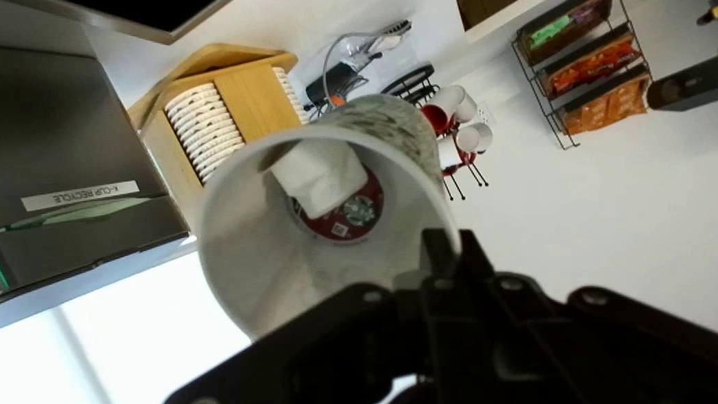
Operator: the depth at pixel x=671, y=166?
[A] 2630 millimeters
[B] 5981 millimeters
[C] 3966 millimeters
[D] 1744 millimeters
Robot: [D]
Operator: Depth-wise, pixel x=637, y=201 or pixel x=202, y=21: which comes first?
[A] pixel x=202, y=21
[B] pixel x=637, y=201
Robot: [A]
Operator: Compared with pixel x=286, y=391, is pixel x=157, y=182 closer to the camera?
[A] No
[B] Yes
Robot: [A]
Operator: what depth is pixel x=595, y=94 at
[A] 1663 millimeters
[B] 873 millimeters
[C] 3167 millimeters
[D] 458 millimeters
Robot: [A]
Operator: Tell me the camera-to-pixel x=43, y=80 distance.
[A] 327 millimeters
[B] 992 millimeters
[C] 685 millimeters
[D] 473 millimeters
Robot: [D]
